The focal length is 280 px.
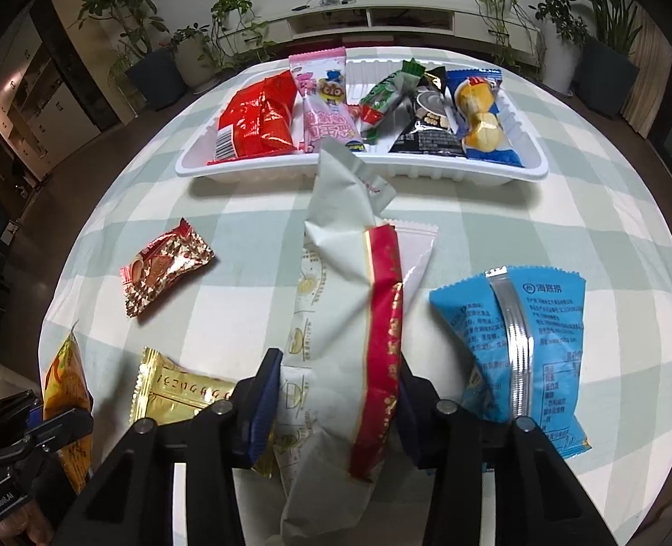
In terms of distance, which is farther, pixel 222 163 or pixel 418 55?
pixel 418 55

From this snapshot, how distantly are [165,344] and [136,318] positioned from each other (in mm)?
38

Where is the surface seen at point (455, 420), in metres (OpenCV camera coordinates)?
(0.032, 0.039, 0.061)

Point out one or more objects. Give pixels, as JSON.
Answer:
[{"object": "low white shelf", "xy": [404, 18]}, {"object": "round table", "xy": [602, 189]}]

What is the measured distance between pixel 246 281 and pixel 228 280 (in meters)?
0.01

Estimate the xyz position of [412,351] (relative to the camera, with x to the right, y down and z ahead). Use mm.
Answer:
(36, 37, 122)

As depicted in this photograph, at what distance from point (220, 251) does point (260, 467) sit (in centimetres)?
12.9

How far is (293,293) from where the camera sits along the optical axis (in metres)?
0.15

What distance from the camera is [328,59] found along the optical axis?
0.17 metres

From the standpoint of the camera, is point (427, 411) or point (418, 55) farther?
point (418, 55)

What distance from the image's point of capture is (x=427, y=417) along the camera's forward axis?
66 mm

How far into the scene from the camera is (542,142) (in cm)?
18.0

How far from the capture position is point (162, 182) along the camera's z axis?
22.2cm

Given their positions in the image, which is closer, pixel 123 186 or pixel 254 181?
pixel 254 181

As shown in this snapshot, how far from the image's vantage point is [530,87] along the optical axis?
0.783ft

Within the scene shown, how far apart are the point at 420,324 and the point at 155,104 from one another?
261.8cm

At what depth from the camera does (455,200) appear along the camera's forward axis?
0.522 feet

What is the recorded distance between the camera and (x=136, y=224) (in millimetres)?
200
